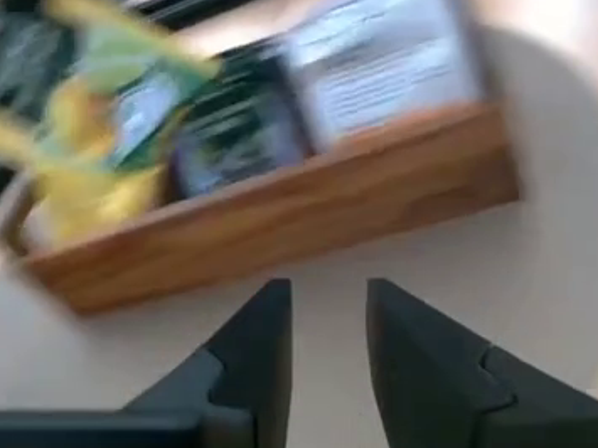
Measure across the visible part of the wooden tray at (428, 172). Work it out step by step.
Physical size ~ 22.7 cm
Edges: (21, 260), (513, 162)
Apparent size = sqrt((513 - 21)**2 + (260 - 162)**2) = 502 px
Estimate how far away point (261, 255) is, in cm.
25.0
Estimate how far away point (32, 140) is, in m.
0.200
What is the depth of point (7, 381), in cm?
28.5
